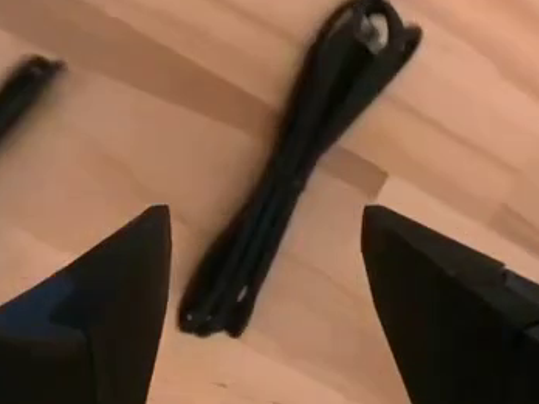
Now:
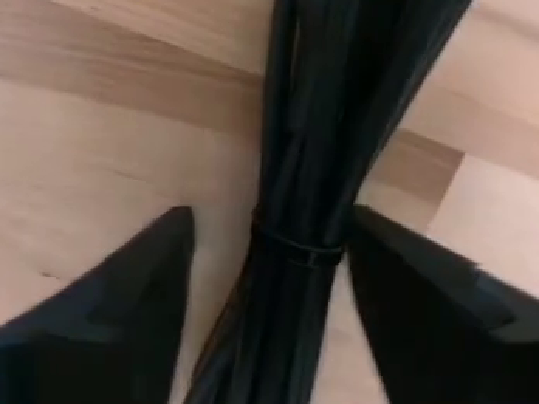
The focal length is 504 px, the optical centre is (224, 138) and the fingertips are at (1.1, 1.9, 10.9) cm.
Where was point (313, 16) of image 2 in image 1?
[315, 81]
